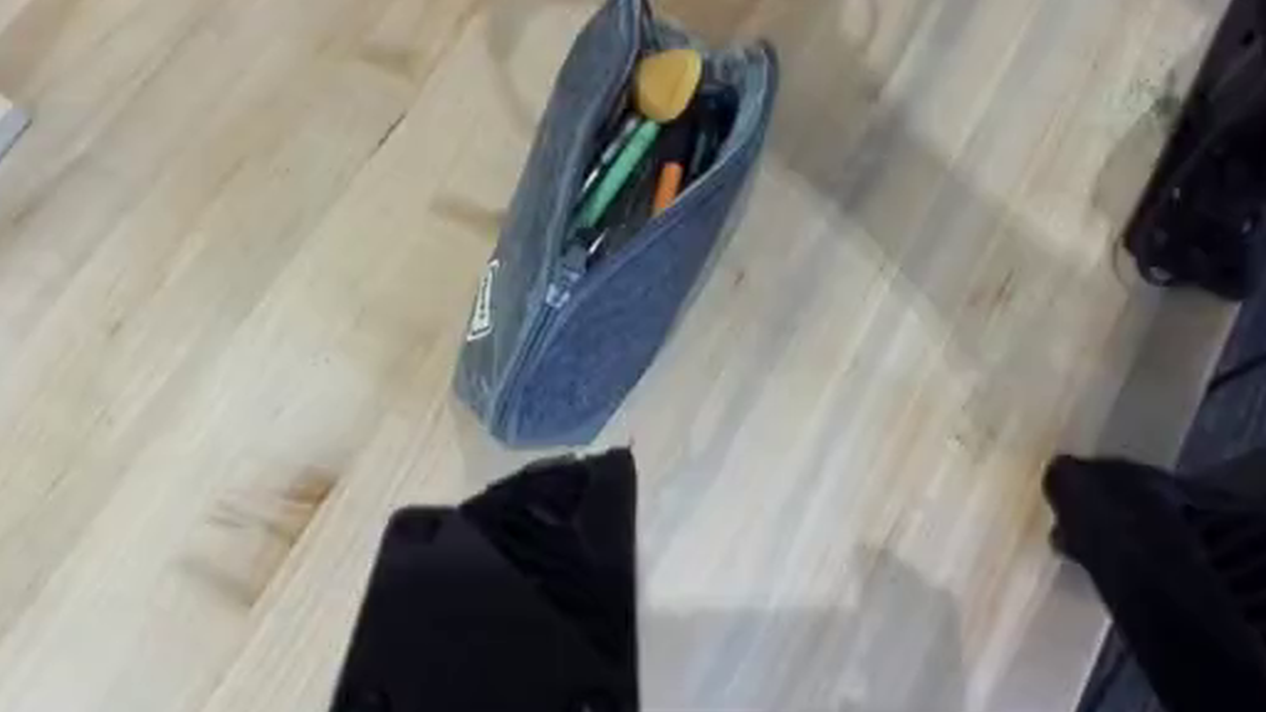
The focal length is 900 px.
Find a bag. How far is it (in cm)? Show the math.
Position in the image: (572, 317)
Edge pixels: (519, 186), (701, 274)
Size in pixels = √((701 - 519)² + (274 - 186)²) = 202 px
True size ≈ 9.3 cm
Depth = focal length × true size / size in pixels = 900 × 9.3 / 202 = 41.4 cm
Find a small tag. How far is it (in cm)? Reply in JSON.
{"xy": [483, 297], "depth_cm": 42.6}
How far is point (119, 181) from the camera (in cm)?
48.8
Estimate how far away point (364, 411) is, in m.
0.454
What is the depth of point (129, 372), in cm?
45.8
